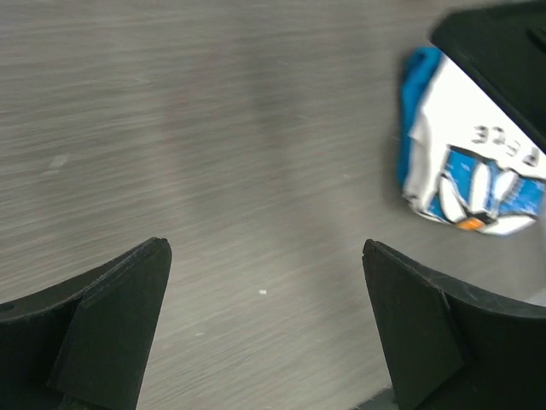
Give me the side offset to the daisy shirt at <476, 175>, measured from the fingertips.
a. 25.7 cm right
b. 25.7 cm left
a
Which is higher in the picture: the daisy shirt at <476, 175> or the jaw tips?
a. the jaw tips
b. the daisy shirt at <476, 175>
b
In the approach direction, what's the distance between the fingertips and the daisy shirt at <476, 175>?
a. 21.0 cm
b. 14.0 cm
a
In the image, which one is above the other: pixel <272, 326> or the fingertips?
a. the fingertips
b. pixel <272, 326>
a
